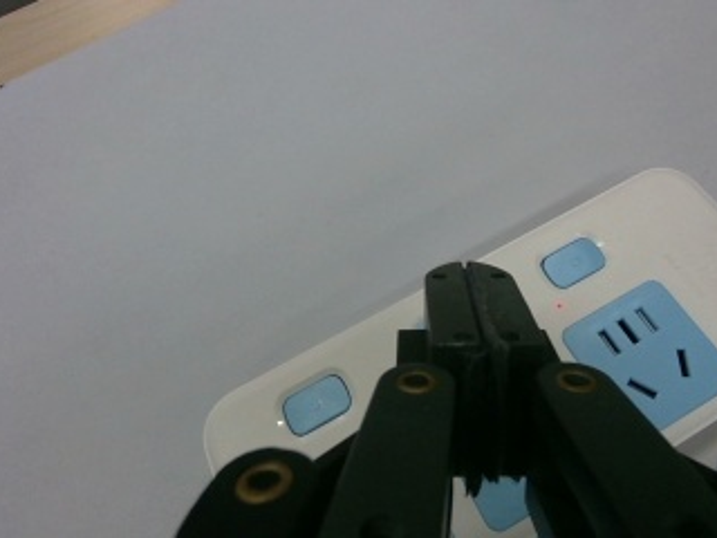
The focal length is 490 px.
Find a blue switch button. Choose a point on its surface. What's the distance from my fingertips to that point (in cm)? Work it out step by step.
Where the fingertips would meet: pixel (467, 301), depth ≈ 11.4 cm
Blue switch button: pixel (574, 261), depth ≈ 14.4 cm
Forward = object depth − fingertip depth = 14.4 − 11.4 = 3.0 cm
Right of the fingertips ≈ 3.5 cm
Down from the fingertips ≈ -1.0 cm
Distance = √(forward² + right² + down²) = √(3.0² + 3.5² + (-1.0)²) = 4.7 cm
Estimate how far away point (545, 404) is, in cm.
6.8
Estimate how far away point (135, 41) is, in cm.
24.7
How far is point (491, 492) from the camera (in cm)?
10.7
